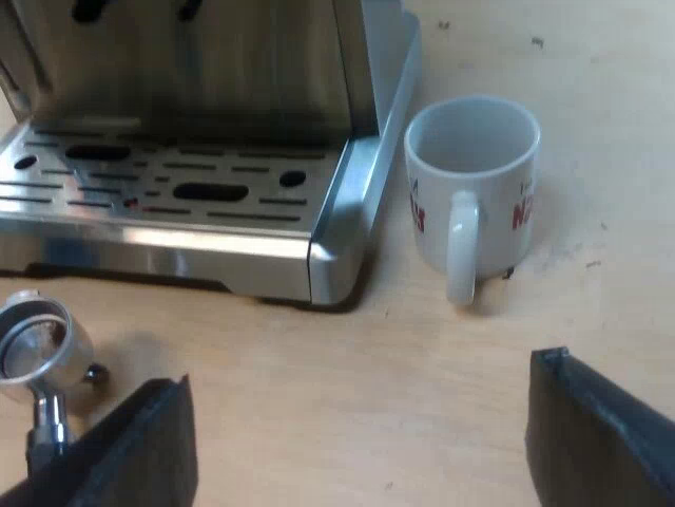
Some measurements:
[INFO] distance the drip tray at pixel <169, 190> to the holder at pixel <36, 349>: 13.7 centimeters
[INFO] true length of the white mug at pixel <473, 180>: 12.0 centimeters
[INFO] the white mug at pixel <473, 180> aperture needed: 7.7 centimeters
